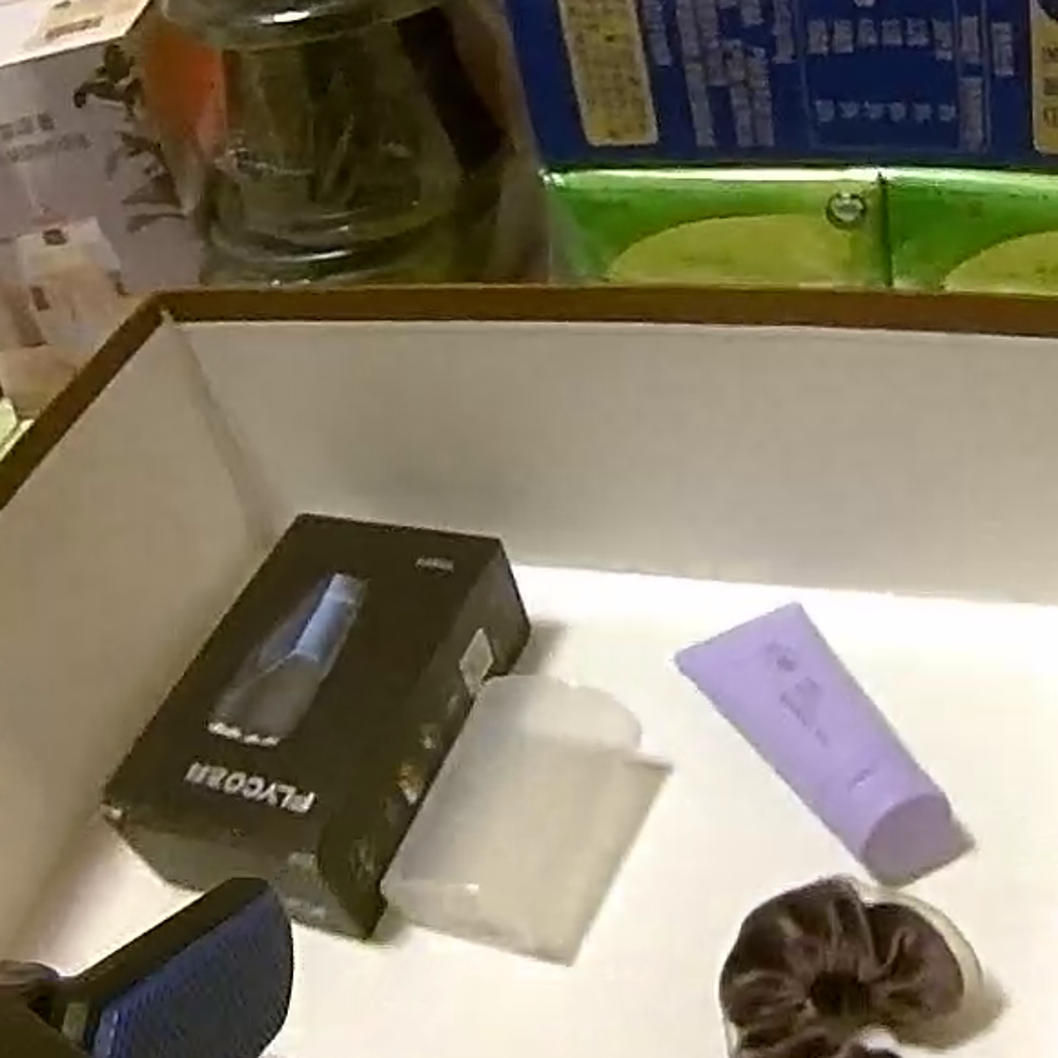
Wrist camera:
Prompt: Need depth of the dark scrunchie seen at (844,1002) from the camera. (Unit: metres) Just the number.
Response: 0.313

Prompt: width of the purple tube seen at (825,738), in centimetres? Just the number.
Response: 3.3

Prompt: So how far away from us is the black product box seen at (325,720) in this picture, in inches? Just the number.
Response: 14.7

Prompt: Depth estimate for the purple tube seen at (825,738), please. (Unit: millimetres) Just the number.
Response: 373

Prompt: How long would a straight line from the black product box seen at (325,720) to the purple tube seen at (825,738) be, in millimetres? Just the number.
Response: 141

